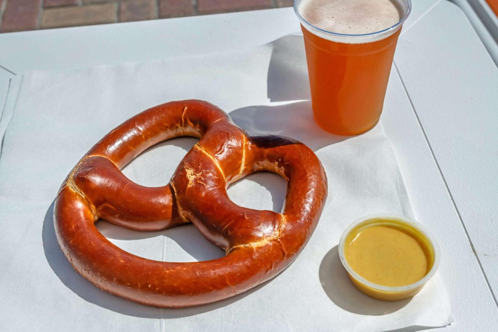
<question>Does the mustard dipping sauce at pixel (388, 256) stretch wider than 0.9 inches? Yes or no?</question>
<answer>yes</answer>
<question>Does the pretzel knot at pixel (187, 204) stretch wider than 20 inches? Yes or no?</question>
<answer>no</answer>
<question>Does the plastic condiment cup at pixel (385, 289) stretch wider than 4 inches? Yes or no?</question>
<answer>no</answer>
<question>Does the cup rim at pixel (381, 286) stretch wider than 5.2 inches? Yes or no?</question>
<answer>no</answer>
